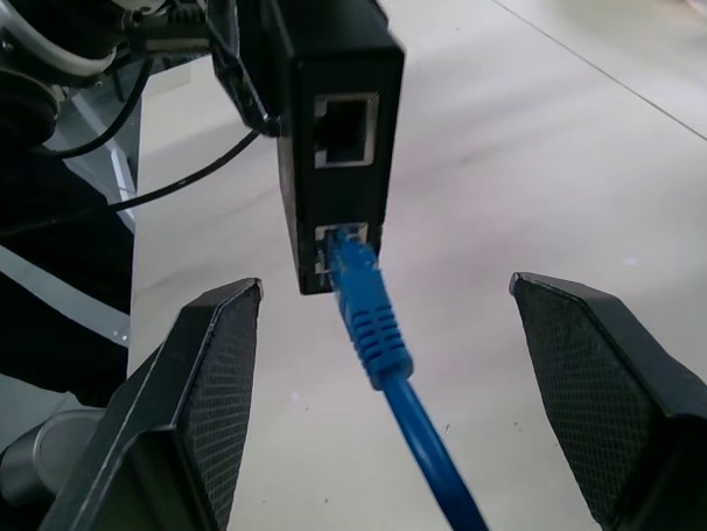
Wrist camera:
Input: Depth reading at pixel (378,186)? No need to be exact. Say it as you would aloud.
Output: Ten centimetres
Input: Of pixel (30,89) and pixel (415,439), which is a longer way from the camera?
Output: Pixel (30,89)
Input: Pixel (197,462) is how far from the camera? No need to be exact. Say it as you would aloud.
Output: Six centimetres
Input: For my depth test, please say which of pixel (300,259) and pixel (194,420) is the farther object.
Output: Pixel (300,259)
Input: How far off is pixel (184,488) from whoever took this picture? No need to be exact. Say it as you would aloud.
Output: Six centimetres
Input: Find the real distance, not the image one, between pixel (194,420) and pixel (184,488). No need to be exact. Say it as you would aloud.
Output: One centimetre
